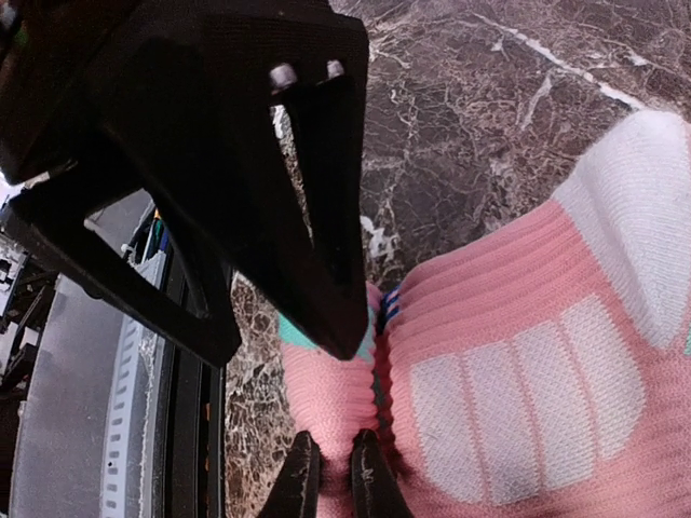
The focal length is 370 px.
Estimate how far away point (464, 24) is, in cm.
17.6
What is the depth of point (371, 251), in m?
0.140
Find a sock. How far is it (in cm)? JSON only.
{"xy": [329, 393], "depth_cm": 8.8}
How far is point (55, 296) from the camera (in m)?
0.513
